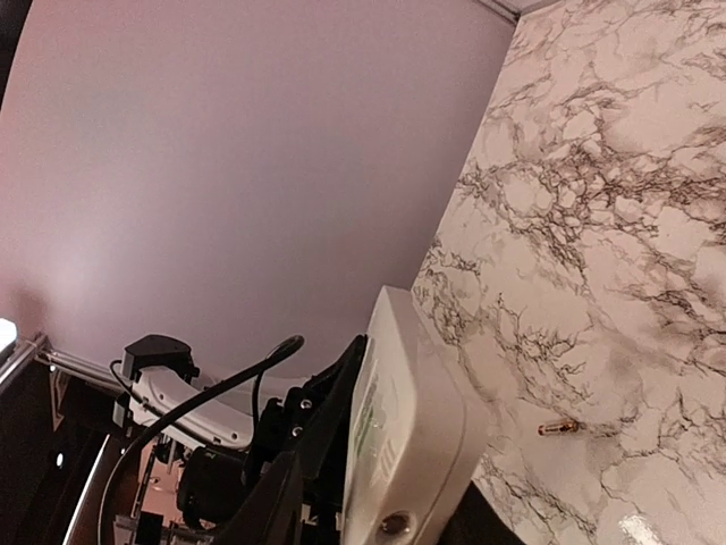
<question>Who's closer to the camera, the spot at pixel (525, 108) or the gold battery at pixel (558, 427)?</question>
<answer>The gold battery at pixel (558, 427)</answer>
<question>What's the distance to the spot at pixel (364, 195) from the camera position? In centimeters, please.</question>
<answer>Around 71.8 centimeters</answer>
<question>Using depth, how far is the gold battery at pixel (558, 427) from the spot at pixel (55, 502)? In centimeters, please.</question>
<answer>Around 525.0 centimeters</answer>
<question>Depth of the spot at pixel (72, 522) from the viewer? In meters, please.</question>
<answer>Around 2.917 meters</answer>
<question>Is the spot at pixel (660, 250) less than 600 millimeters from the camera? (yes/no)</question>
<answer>Yes</answer>
